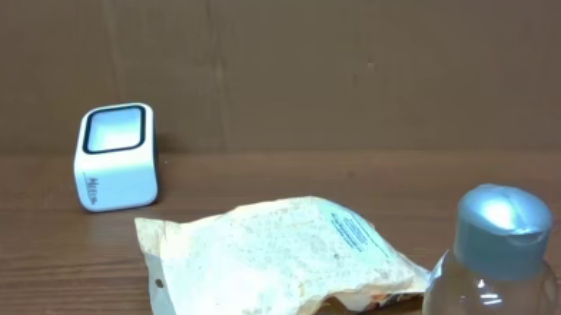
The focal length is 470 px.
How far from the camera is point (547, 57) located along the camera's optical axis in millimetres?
550

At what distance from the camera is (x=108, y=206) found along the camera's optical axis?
0.51 meters

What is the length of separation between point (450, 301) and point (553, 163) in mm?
445

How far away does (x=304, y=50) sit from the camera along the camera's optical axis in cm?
58.2

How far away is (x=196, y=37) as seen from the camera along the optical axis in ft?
1.94

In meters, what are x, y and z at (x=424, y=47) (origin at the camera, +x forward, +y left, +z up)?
(0.563, -0.166, 0.128)

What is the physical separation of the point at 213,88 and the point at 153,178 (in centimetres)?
16.8

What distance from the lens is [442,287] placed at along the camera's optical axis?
18.9 cm

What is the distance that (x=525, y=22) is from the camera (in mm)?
538

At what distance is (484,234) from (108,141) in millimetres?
444

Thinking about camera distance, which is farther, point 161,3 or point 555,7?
point 161,3

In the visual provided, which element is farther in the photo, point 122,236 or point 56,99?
point 56,99

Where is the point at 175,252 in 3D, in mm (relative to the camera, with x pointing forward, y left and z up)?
(356, 83, -75)

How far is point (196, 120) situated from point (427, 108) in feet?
0.99

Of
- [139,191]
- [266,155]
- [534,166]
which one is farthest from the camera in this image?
[266,155]

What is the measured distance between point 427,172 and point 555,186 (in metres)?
0.13

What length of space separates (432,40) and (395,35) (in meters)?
0.04

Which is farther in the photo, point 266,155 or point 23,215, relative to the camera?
point 266,155

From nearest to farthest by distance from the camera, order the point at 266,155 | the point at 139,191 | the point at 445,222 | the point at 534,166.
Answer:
the point at 445,222
the point at 139,191
the point at 534,166
the point at 266,155

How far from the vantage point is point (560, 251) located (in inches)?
16.09

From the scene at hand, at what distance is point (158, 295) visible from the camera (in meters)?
0.31

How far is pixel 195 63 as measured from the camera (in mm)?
606

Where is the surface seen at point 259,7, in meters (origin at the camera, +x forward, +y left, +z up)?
(0.567, 0.026, 0.181)
